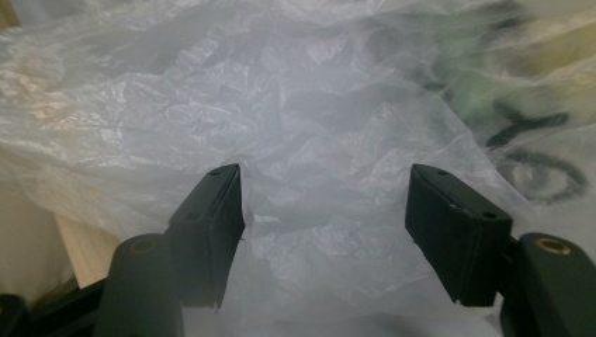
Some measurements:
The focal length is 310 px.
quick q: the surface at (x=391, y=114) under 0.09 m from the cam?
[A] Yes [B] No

B

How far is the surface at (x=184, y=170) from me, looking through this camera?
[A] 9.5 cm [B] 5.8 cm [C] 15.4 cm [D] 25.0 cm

C

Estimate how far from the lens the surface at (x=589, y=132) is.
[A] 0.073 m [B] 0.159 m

B

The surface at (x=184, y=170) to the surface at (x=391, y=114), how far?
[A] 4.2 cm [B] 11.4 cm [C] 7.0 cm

B

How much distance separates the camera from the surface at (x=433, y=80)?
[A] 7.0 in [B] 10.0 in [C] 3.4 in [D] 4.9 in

A

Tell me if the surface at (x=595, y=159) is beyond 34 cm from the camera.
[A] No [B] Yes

A

